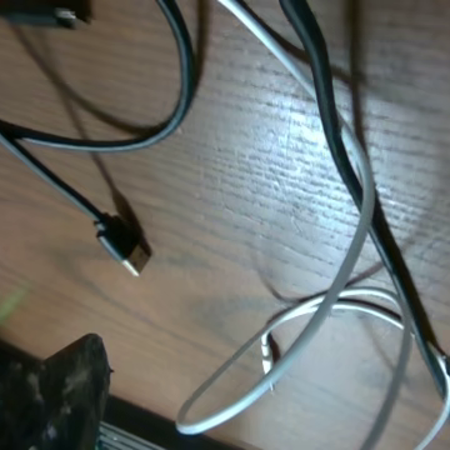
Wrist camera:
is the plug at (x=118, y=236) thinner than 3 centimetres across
Yes.

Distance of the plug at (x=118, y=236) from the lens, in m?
I'd estimate 0.195 metres.

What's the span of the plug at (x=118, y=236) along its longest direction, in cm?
Roughly 3.2 centimetres.

